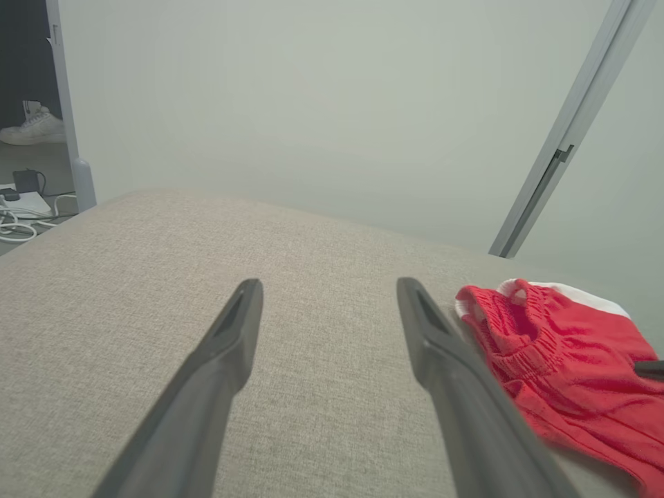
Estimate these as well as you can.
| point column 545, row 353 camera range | 20.9 centimetres |
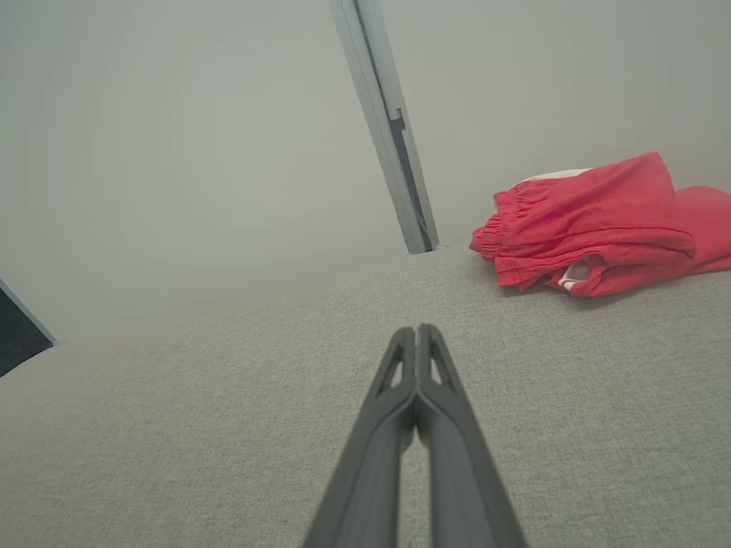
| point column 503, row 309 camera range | 28.2 centimetres |
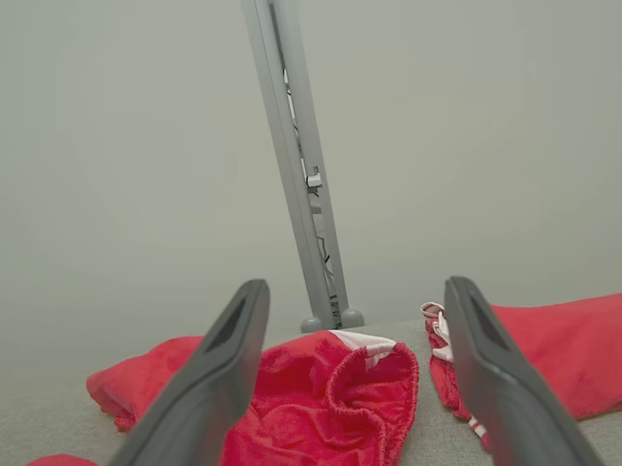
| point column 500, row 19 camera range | 57.0 centimetres |
